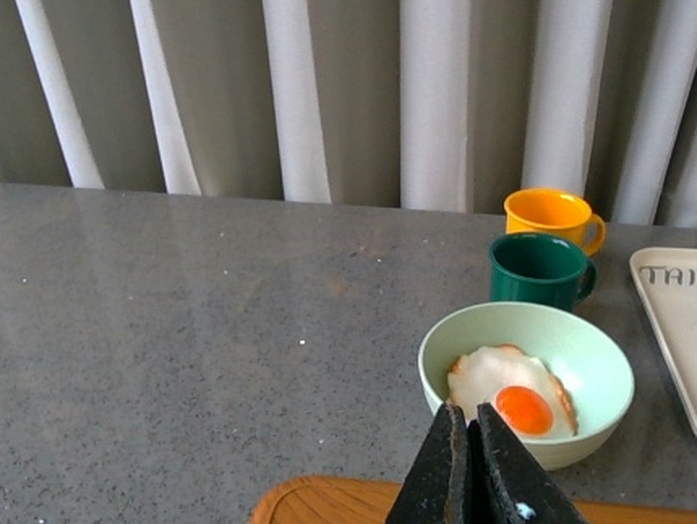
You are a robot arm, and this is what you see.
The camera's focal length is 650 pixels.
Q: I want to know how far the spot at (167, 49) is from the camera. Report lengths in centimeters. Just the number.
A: 62.1
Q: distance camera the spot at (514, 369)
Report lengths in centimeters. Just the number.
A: 42.0
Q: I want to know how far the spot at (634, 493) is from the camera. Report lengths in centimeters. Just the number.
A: 35.8
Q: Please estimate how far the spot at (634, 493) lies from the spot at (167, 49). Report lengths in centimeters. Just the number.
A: 53.8
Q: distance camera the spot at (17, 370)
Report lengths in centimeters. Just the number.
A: 48.3
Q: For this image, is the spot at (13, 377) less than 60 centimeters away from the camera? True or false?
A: true
